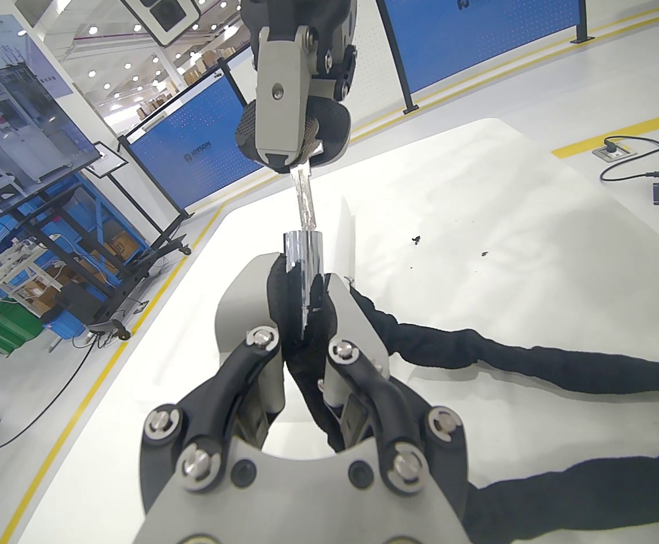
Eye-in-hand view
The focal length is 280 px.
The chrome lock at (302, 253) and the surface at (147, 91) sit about 205 in from each other.
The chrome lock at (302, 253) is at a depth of 5 in.
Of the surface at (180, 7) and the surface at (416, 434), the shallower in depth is the surface at (416, 434).
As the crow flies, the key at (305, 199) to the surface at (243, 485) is 4 in.
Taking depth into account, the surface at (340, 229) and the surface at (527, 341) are 9 in apart.
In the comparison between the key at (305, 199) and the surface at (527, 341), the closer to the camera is the key at (305, 199).
